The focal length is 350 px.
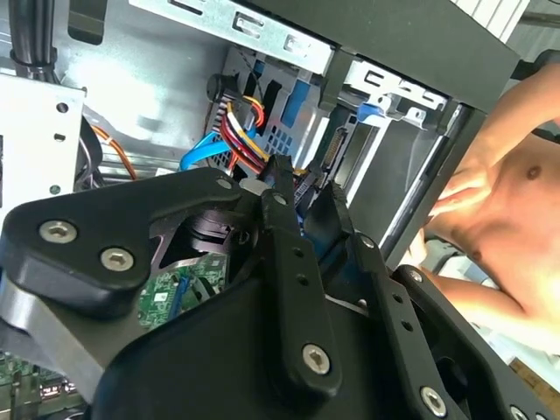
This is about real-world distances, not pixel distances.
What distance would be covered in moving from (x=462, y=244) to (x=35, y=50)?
922 mm

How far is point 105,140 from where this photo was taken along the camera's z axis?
257mm

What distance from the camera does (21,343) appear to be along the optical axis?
70 millimetres

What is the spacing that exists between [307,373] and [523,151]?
904mm

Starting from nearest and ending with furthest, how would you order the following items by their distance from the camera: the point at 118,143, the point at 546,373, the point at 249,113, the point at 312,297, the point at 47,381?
the point at 312,297 < the point at 249,113 < the point at 118,143 < the point at 47,381 < the point at 546,373

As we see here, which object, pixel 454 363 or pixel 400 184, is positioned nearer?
pixel 454 363

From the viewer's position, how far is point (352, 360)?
75 mm

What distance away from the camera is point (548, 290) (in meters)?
0.690

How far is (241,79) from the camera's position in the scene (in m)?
0.263

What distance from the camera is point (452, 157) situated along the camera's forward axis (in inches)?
8.67

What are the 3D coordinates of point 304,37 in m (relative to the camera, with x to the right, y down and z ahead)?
(0.010, -0.065, 0.132)

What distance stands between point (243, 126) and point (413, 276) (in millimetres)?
155

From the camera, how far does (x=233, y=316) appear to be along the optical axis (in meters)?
0.072

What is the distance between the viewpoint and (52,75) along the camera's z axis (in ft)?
0.420

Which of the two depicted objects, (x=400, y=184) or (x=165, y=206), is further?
(x=400, y=184)

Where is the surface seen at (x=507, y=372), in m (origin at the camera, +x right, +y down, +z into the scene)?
(0.059, 0.042, 0.088)

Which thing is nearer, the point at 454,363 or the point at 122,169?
the point at 454,363

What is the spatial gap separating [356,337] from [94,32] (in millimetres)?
108

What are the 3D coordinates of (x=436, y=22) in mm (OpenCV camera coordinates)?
(72, -85, 157)

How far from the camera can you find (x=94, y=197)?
0.261 feet

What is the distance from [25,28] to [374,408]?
0.479ft

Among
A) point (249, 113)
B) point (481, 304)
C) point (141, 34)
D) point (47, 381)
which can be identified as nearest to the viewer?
point (249, 113)

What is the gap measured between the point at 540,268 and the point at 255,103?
74.9 centimetres
